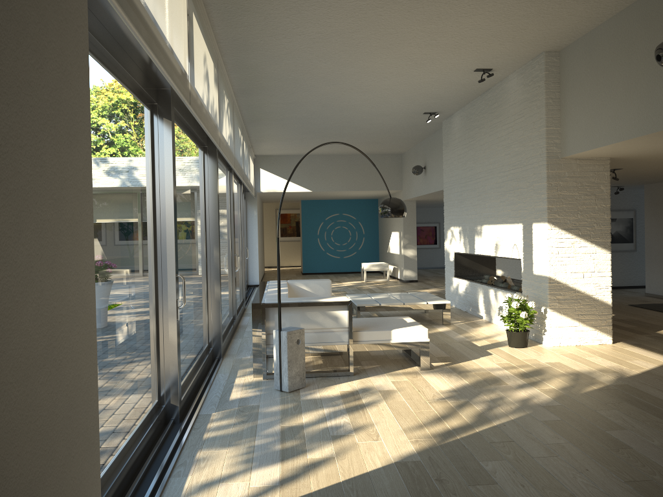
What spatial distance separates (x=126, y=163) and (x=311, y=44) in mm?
2953

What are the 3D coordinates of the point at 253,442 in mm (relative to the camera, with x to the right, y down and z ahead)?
(-461, 1192, 3390)

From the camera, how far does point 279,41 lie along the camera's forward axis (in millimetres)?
5417

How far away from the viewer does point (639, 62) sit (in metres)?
4.61

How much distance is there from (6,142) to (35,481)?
819 millimetres

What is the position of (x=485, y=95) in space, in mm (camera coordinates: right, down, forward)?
(2040, -1933, 7615)

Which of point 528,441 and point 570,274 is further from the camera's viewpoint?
point 570,274

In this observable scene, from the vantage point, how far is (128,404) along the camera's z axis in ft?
10.1

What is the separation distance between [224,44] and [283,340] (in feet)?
9.58

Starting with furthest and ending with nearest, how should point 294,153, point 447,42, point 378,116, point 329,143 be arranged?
point 294,153, point 378,116, point 447,42, point 329,143

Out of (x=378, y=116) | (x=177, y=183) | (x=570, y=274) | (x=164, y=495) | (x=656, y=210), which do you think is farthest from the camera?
(x=656, y=210)

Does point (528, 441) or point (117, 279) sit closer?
point (117, 279)

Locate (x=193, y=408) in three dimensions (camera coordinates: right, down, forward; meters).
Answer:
(-0.98, 1.19, 4.09)

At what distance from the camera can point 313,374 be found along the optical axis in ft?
16.0

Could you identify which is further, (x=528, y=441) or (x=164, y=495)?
(x=528, y=441)

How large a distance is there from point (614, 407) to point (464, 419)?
1076 mm

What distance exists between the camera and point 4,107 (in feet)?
4.22

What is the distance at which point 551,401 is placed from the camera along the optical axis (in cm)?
408

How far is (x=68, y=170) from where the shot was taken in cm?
167

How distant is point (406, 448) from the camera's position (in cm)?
326

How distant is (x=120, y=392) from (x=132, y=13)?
1821 mm

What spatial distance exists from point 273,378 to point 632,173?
5.93 meters

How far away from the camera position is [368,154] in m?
13.5
